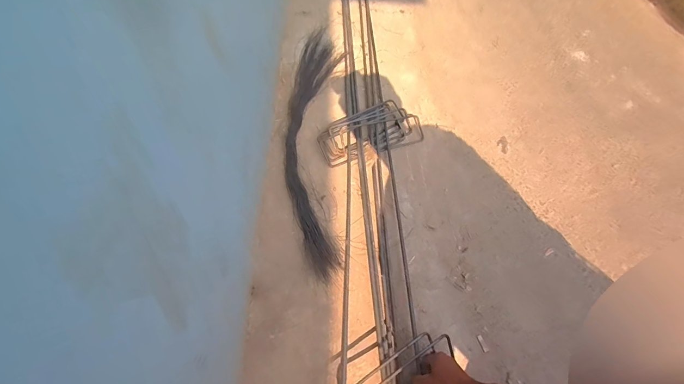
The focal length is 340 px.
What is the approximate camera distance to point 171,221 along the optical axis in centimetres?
54.3

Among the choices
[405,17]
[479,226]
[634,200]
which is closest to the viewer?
[479,226]

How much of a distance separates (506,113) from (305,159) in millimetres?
649

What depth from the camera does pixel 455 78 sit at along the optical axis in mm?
1170

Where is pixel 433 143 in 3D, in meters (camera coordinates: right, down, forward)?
(0.264, -0.138, 0.984)

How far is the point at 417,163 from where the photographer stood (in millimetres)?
944

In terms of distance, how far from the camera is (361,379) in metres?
0.621

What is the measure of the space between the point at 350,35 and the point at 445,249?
2.905ft

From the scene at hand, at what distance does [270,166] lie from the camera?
88.8cm

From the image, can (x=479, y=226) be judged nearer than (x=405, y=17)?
Yes

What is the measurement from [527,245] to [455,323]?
0.864ft

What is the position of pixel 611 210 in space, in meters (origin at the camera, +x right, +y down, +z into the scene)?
(0.694, 0.047, 0.886)

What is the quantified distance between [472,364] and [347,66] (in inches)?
37.01

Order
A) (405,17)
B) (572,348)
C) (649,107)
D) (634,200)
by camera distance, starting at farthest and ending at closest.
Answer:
(405,17)
(649,107)
(634,200)
(572,348)

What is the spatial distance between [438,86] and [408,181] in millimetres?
421

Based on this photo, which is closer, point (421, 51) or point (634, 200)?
point (634, 200)

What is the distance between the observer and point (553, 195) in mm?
885

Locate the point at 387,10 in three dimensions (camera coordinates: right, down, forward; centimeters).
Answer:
(18.7, -74.2, 139.8)

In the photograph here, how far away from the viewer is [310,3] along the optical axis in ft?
4.568

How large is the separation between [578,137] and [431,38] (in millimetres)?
617

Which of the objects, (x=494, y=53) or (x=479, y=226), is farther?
(x=494, y=53)

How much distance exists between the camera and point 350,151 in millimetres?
921

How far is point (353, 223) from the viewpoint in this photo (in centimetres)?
81.3
